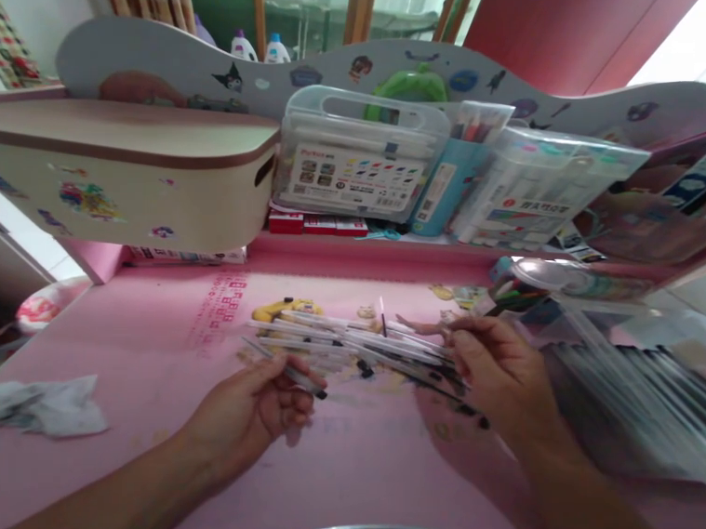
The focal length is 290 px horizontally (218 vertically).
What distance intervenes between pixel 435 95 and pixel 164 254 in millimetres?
482

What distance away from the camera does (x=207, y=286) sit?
42.7 centimetres

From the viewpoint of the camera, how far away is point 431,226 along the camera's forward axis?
36.6cm

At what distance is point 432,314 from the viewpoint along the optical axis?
1.481 feet

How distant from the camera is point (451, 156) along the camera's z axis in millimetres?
293

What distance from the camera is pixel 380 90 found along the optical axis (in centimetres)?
29.0

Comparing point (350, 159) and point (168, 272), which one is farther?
point (168, 272)

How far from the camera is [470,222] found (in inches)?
13.13

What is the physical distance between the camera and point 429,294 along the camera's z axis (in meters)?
0.484

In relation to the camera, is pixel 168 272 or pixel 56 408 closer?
pixel 56 408

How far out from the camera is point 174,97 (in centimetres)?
28.7

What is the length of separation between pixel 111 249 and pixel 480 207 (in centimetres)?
49.4

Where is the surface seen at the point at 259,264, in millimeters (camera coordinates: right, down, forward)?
(-160, -1, 481)

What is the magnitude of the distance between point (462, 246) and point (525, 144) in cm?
15.7

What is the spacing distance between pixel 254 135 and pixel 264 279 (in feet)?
0.961

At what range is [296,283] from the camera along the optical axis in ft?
1.504

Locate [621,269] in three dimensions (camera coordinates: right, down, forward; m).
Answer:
(0.345, 0.007, 0.403)

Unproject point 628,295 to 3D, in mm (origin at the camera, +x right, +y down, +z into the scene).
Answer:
(371, 53, 428)

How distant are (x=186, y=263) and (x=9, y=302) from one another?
1.210 meters

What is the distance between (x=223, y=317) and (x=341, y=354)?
17.0 cm
